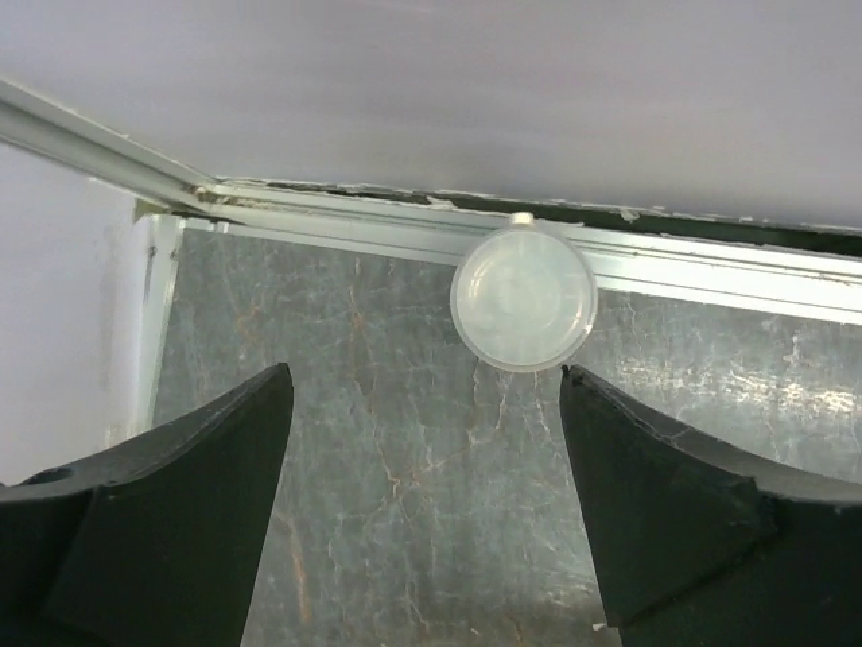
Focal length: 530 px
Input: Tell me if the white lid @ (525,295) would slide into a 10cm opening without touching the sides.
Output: yes
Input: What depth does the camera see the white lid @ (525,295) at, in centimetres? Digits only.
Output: 23.8
